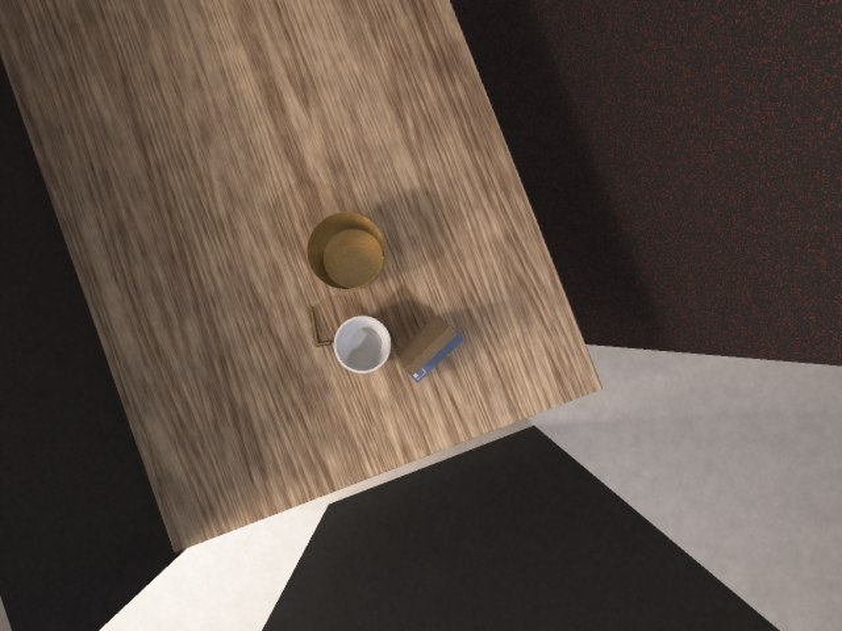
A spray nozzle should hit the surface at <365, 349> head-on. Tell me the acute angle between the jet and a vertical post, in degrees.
0
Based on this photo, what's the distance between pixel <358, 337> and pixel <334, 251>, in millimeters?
177
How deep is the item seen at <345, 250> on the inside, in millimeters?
82
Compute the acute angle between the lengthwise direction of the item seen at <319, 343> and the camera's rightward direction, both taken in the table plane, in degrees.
80
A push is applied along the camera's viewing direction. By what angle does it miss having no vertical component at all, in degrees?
88
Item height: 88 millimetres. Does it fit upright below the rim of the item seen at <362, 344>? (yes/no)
no
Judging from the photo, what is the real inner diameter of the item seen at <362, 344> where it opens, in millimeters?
97
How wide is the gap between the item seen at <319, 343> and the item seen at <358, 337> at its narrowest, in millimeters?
27
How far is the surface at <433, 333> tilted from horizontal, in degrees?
71
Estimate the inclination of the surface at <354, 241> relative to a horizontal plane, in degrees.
0
